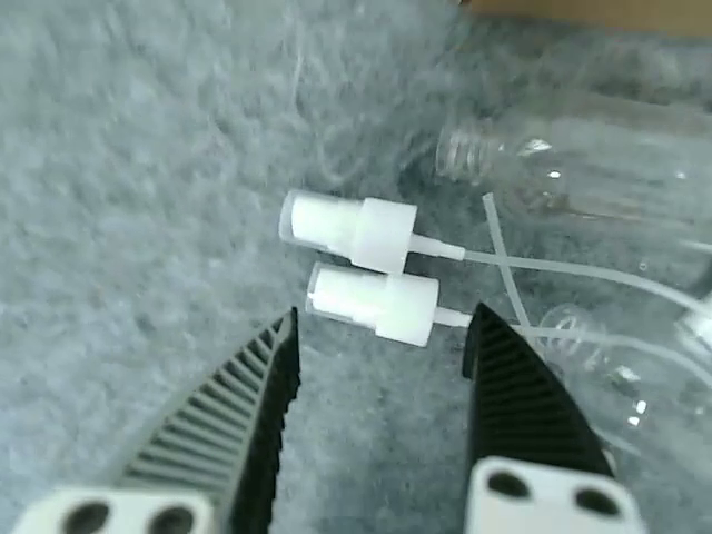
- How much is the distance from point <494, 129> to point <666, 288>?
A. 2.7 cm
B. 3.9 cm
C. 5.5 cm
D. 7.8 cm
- D. 7.8 cm
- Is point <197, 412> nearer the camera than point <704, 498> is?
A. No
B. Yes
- B. Yes
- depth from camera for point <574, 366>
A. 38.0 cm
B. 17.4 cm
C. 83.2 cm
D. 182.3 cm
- B. 17.4 cm
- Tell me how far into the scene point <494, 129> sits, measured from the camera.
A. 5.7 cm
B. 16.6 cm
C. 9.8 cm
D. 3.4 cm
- B. 16.6 cm
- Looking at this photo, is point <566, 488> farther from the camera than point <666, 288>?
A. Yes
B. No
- B. No
